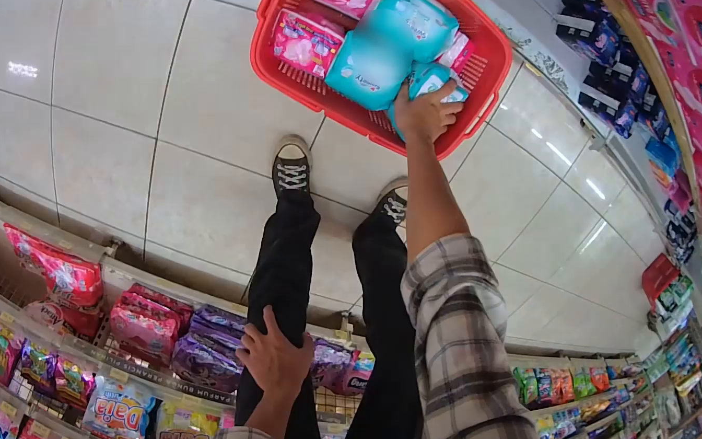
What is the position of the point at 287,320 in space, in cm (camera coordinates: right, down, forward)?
(-10.5, 17.4, 52.7)

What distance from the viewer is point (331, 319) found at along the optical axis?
3.726 feet

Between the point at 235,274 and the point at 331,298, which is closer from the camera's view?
the point at 235,274

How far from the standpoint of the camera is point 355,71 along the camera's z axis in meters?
0.47

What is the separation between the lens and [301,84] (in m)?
0.50

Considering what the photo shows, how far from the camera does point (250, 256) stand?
94.0 cm

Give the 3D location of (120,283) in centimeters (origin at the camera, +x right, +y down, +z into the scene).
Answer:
(-68.6, 20.1, 77.3)

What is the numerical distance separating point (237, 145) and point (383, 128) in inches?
15.20

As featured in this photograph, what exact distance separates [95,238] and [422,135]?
3.294 ft

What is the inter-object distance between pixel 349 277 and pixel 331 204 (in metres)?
0.30

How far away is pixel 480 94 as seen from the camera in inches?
19.98

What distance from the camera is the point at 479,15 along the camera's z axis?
0.41 metres

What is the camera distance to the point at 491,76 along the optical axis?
1.614ft

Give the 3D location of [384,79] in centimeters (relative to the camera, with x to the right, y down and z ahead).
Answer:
(6.0, -22.4, 48.5)

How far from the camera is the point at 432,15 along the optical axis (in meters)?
0.43

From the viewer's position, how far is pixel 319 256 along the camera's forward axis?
0.98m

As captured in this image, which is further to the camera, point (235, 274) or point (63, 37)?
point (235, 274)

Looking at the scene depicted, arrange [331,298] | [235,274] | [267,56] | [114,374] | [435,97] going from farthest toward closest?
[331,298] > [235,274] > [114,374] > [435,97] > [267,56]

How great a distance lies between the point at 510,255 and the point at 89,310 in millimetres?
1441

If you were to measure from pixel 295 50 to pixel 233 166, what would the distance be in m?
0.41

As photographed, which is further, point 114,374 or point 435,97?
point 114,374

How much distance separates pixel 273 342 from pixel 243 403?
12.1cm

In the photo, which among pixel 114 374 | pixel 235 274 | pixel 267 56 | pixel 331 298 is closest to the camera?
pixel 267 56
